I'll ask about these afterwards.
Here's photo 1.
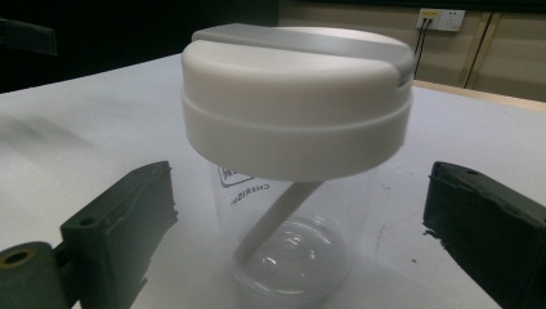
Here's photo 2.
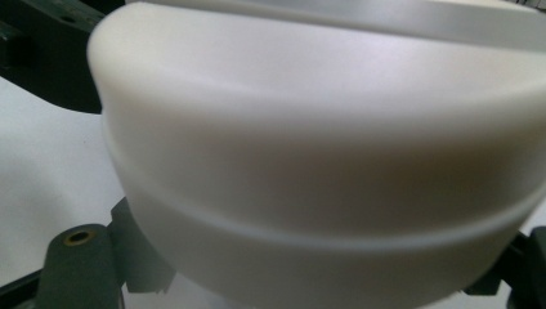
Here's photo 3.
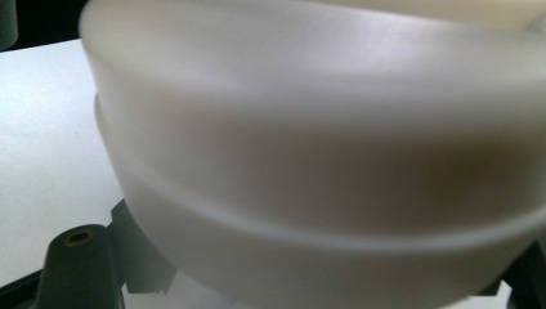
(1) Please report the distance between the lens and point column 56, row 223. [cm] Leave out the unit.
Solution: 14.8
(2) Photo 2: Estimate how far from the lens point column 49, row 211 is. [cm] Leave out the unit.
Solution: 16.0
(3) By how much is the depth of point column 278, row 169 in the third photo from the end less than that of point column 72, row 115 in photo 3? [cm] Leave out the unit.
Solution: 14.9
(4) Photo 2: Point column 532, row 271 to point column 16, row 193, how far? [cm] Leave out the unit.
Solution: 24.2
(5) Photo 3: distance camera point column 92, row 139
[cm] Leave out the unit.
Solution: 20.3
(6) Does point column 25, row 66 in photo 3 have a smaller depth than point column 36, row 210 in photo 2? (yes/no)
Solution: no
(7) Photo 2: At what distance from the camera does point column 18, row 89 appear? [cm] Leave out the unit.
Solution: 28.1
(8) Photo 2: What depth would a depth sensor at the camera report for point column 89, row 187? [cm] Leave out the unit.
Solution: 17.5
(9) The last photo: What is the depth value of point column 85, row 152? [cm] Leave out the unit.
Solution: 19.2
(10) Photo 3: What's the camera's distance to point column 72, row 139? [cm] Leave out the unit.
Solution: 20.2
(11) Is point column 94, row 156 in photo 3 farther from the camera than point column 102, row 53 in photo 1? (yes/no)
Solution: no
